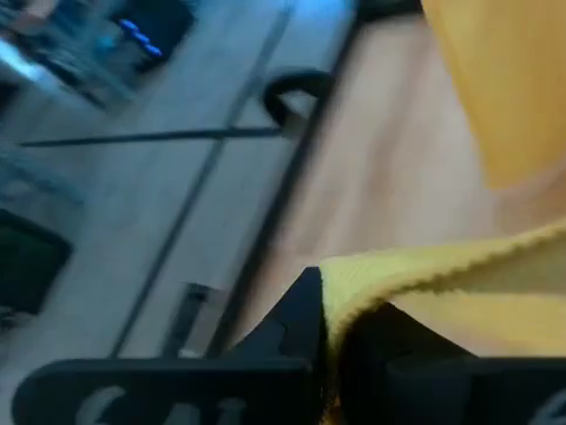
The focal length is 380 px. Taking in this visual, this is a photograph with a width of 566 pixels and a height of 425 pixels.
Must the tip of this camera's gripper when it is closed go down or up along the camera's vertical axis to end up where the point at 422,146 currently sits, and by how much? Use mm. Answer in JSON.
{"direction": "up", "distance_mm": 77}

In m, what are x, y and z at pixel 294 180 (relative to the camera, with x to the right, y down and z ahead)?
(0.011, -0.033, 0.390)

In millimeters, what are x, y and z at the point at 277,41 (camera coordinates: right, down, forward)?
(-32, -1015, 2278)

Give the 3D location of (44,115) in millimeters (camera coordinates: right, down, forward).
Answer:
(-2594, -1057, 4138)

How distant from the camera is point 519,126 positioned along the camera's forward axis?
254mm

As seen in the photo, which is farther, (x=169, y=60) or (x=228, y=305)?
(x=169, y=60)

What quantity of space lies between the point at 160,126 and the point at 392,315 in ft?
8.855

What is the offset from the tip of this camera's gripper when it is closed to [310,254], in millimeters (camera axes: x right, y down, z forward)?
(14, 17, 231)

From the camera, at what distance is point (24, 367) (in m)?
2.067

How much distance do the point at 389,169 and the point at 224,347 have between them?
0.707 ft

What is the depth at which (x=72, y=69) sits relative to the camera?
9.950ft

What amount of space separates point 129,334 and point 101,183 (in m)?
1.326

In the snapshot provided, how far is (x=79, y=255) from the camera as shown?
91.75 inches

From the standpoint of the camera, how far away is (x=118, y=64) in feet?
10.283

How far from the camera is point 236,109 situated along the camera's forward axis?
216.1cm

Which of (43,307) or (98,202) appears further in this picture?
(98,202)

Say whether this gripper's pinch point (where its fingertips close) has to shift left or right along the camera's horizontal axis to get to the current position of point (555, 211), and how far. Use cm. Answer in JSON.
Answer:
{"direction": "right", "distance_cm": 16.8}

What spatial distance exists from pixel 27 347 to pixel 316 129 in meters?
2.437

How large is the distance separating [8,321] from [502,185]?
2.888m

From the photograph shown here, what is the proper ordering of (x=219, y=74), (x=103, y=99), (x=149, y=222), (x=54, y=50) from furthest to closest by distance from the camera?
(x=103, y=99), (x=54, y=50), (x=219, y=74), (x=149, y=222)

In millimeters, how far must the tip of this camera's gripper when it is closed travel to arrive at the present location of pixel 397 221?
216

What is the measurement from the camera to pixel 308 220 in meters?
0.361

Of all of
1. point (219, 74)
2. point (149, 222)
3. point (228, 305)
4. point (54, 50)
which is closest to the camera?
point (228, 305)

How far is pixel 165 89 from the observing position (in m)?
2.831

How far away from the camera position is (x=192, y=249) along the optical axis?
1.768 metres

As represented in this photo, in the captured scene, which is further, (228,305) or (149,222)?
(149,222)

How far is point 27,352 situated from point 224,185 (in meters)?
1.483
